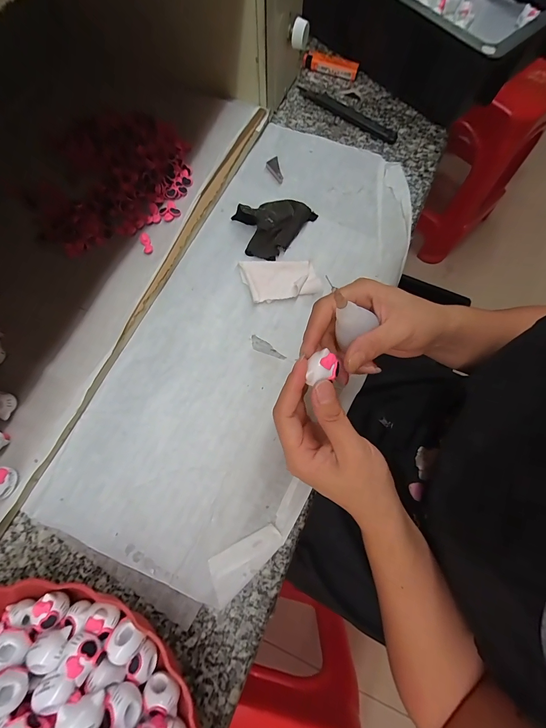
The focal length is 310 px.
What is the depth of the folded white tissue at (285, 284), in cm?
32.6
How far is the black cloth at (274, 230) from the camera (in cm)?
33.9
